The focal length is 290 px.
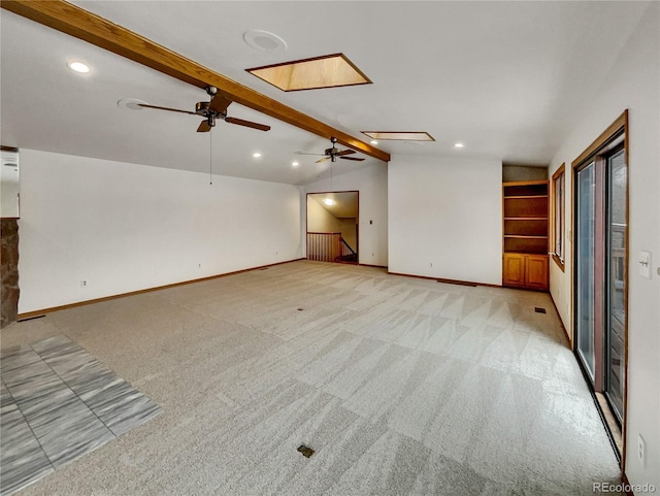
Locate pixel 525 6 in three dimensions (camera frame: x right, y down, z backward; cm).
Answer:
(98, -121, -145)

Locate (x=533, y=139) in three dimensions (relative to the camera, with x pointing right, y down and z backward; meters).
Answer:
(2.72, -1.45, -3.85)

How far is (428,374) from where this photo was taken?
105 inches

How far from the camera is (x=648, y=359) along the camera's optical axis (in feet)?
4.39

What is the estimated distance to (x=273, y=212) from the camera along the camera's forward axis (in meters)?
8.51

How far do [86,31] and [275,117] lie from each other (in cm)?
202

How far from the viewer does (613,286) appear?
226 cm

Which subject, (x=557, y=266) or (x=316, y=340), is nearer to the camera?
(x=316, y=340)

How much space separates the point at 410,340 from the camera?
3.37 m

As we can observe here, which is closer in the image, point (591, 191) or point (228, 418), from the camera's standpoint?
point (228, 418)

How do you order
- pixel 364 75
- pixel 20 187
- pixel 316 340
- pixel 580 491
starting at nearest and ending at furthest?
pixel 580 491 → pixel 364 75 → pixel 316 340 → pixel 20 187

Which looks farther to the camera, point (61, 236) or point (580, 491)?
point (61, 236)

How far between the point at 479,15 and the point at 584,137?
1.89 meters

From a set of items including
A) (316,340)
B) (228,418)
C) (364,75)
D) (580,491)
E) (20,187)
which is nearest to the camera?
(580,491)

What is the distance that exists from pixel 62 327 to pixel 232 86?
12.9ft

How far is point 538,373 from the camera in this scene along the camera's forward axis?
8.77 ft

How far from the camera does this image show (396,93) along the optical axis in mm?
2842

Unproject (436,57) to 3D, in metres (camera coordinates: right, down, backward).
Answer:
(0.76, -1.36, -2.06)

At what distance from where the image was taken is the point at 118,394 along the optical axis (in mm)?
2426

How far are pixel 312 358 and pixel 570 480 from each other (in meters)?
2.05

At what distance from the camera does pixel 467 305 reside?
4652 mm

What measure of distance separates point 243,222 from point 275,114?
440cm

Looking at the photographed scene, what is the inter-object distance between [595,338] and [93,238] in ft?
22.7
